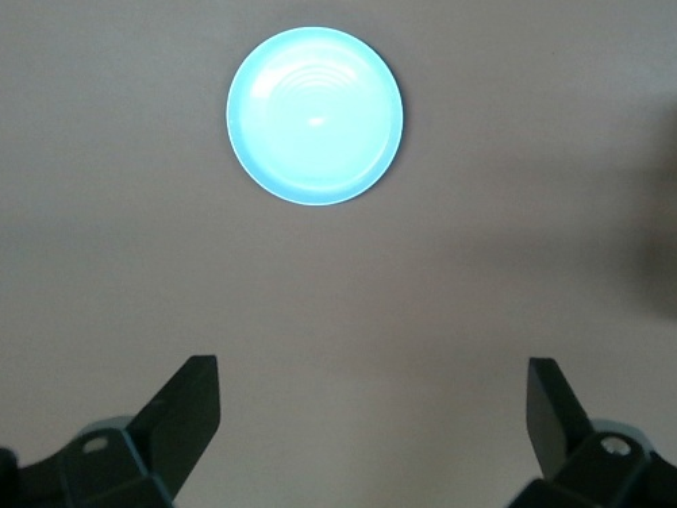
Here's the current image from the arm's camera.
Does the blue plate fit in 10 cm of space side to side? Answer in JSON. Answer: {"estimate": false}
